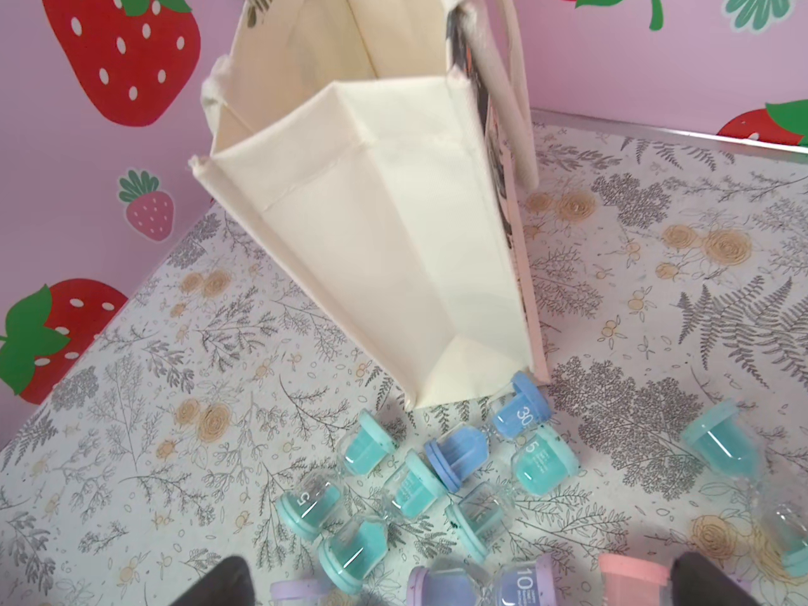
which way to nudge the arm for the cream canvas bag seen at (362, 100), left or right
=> left
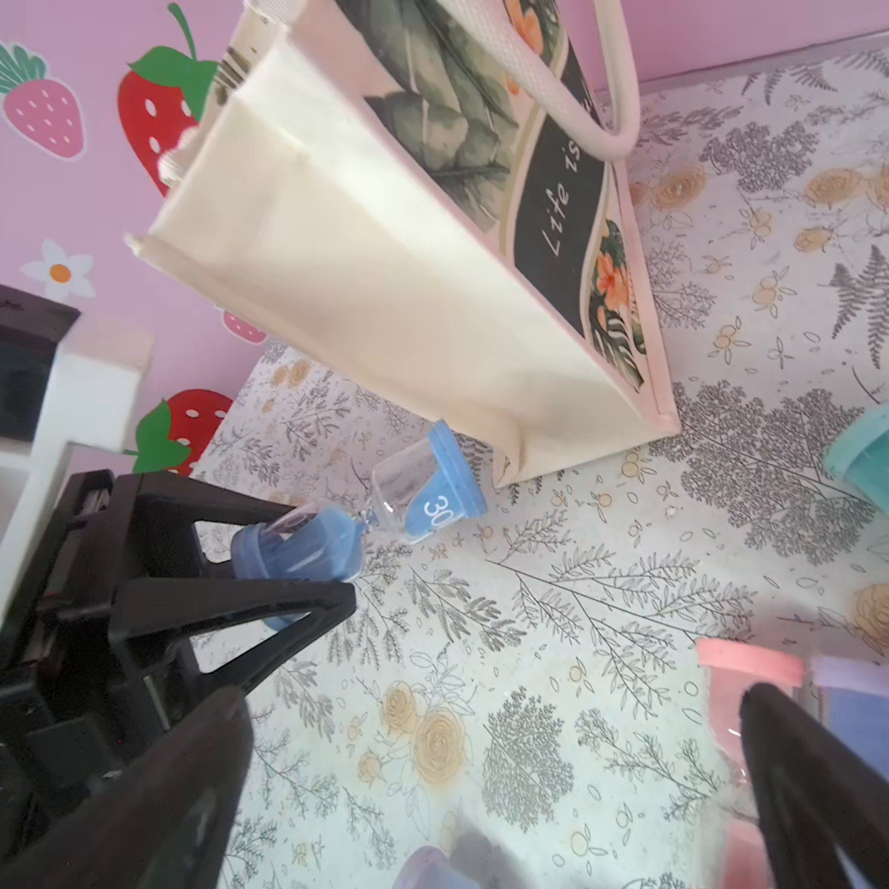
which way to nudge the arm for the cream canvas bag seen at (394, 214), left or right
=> left
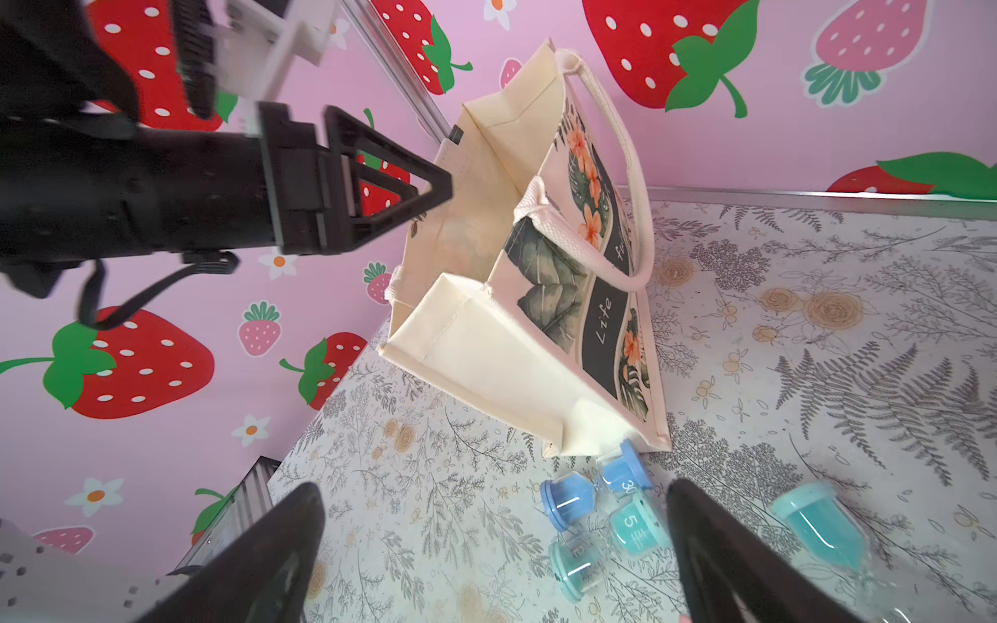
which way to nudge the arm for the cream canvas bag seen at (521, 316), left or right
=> right
